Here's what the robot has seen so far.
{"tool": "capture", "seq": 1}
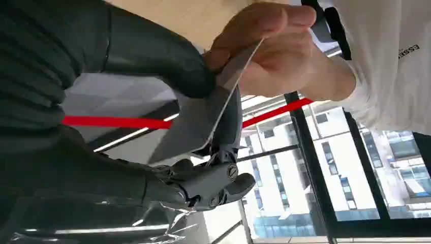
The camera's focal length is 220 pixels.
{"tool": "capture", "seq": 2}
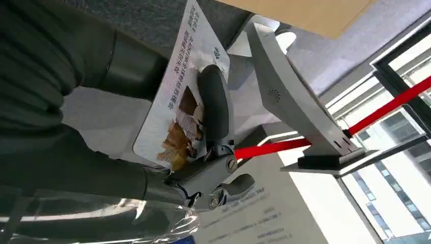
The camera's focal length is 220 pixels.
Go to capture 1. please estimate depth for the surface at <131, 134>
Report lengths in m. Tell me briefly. Close to 4.07 m.
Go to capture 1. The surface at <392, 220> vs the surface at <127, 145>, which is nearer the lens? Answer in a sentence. Pretty sure it's the surface at <392, 220>.
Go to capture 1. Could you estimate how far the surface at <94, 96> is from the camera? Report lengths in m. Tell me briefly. Roughly 2.62 m from the viewpoint.
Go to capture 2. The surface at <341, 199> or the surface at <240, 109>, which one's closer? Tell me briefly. The surface at <240, 109>, it seems.
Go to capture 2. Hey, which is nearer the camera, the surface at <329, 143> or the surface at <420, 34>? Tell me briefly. Should be the surface at <329, 143>.
